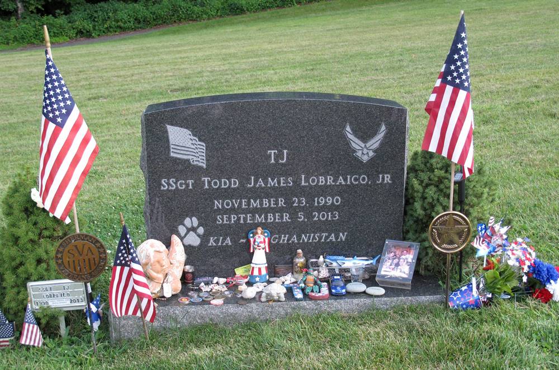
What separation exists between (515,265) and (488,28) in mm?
17081

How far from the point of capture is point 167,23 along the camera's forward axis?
1300 inches

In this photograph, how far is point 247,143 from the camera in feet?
16.3

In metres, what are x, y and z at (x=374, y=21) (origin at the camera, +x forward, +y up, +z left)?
(24.98, 7.32, -4.27)

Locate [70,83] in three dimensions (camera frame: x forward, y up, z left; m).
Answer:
(15.99, 2.92, 5.99)

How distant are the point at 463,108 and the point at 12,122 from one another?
10565 mm

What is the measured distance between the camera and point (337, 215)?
5172mm

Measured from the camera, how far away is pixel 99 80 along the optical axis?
53.1ft

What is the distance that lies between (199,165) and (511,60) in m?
11.6

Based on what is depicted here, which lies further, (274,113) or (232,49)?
(232,49)

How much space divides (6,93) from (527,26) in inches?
658

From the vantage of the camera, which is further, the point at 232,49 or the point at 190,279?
the point at 232,49

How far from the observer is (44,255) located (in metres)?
4.54

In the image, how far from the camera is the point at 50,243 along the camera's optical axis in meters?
4.59

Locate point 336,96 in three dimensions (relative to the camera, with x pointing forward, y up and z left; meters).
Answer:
(4.98, 0.79, -0.51)

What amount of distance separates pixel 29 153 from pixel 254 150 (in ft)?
20.9

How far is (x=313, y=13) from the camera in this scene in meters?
31.4

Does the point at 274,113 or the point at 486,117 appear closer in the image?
the point at 274,113

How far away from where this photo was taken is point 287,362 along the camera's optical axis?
4.07 metres

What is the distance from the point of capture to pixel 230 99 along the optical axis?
4902 mm

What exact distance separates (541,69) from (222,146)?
10.3m

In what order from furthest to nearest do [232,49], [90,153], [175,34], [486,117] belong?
[175,34], [232,49], [486,117], [90,153]

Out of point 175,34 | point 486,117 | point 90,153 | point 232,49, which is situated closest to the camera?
point 90,153
